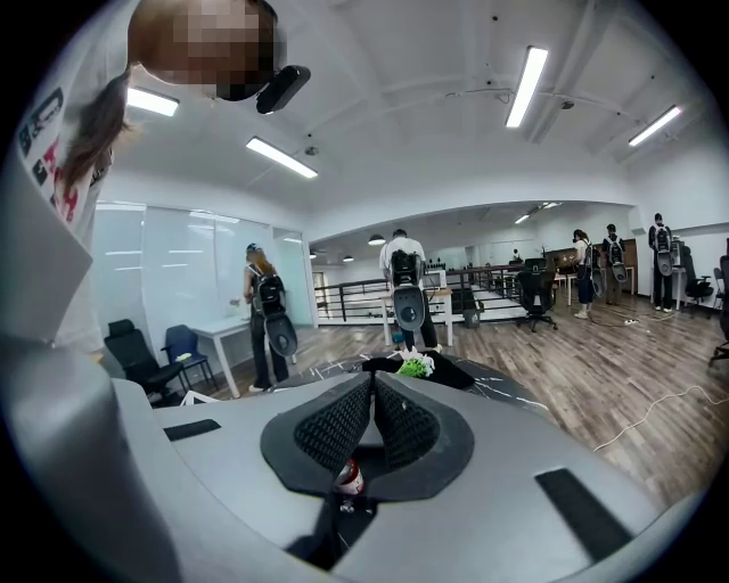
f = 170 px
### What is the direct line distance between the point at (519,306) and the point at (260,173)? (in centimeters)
582.4 centimeters

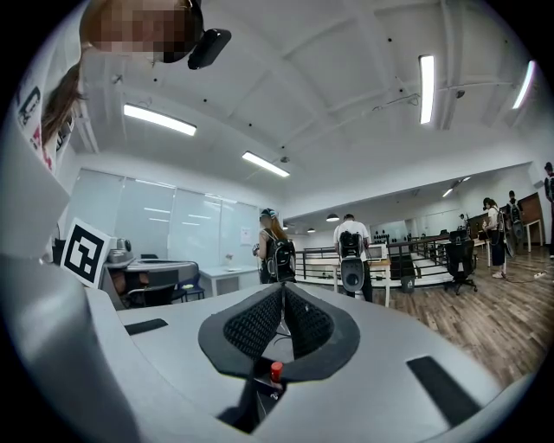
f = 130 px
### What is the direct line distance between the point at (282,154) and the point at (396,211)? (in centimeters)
544.0 centimeters

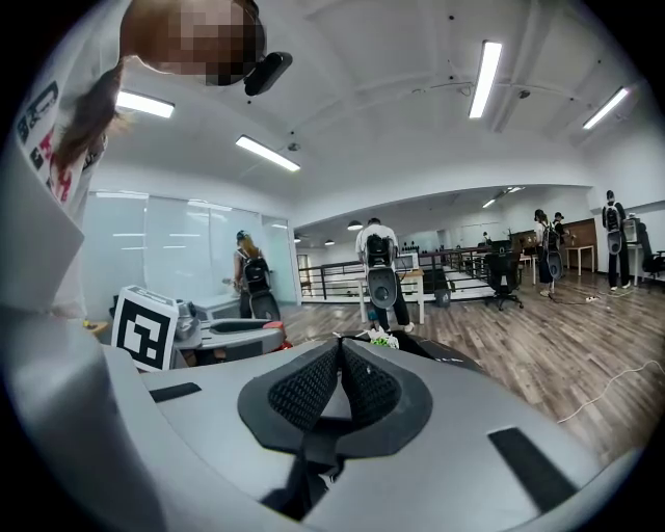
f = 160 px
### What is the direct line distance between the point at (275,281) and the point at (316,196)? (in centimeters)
236.2 centimeters

